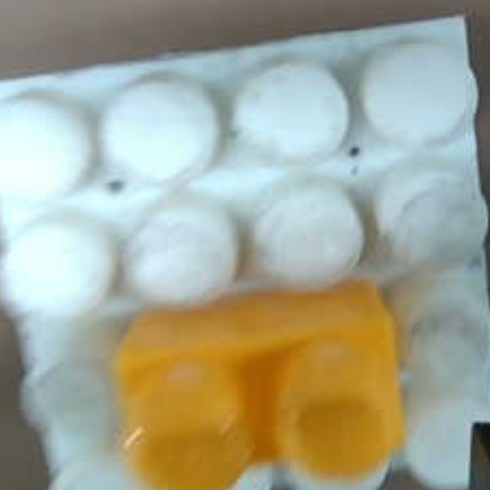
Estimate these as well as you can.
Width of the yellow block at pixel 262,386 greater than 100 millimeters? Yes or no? no
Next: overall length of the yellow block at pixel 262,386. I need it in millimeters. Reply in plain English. Physically, the yellow block at pixel 262,386 is about 60 millimeters in length.
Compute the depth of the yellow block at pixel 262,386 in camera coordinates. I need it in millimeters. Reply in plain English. The camera sees the yellow block at pixel 262,386 at a depth of 186 millimeters.
